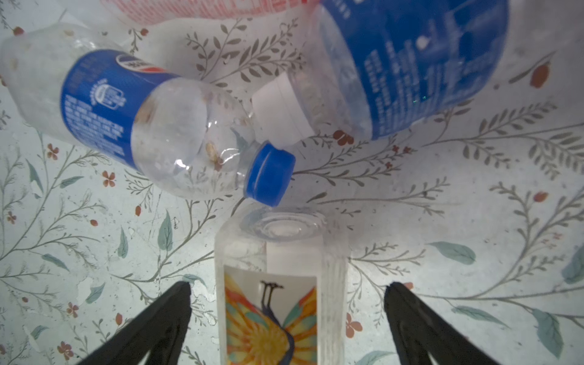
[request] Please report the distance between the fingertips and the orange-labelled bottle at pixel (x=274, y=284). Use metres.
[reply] Around 0.024 metres, I'd say.
